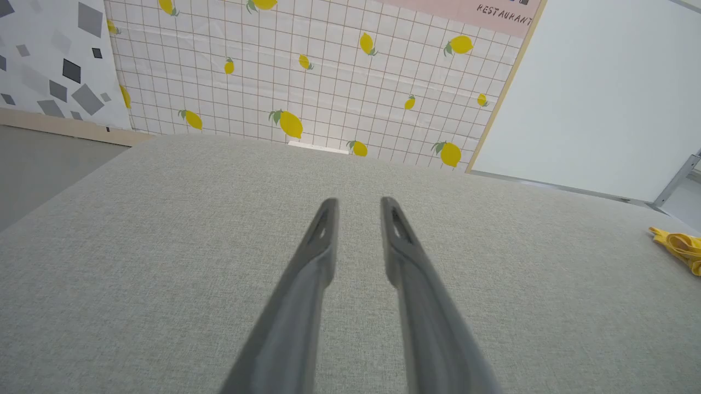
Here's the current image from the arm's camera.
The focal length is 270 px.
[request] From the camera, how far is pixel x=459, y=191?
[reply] 40.0 centimetres
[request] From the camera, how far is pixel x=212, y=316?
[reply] 18.7 centimetres
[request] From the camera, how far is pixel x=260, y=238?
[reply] 25.2 centimetres
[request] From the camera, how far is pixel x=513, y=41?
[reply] 78.0 centimetres
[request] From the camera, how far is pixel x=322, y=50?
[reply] 80.1 centimetres
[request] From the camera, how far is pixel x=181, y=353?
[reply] 16.6 centimetres
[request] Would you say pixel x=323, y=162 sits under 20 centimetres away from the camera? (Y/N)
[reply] N
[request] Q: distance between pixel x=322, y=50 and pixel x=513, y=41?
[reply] 57.4 centimetres
